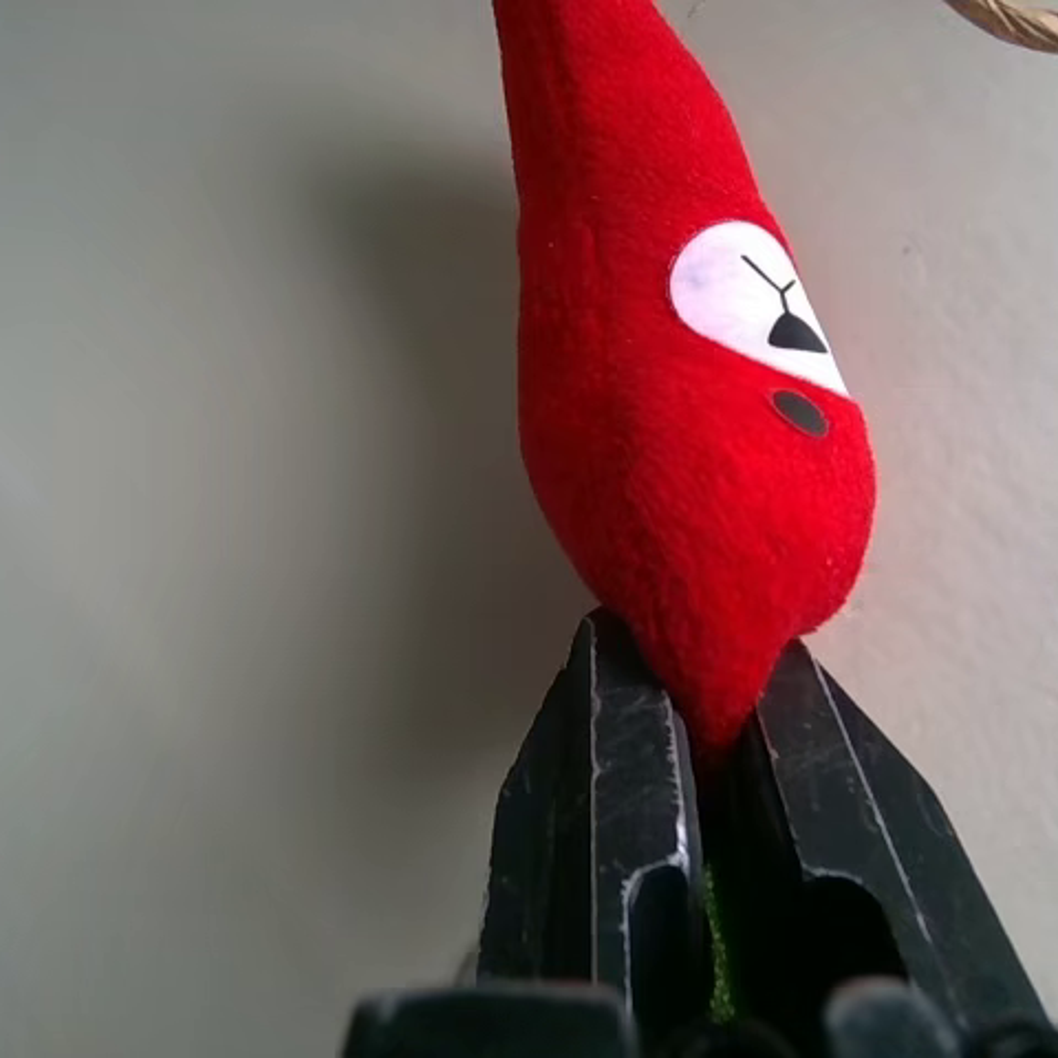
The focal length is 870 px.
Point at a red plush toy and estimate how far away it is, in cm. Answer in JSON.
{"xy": [693, 430], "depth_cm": 8.3}
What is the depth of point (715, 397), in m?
0.087
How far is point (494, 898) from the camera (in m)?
0.061
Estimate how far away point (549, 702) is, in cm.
7.5
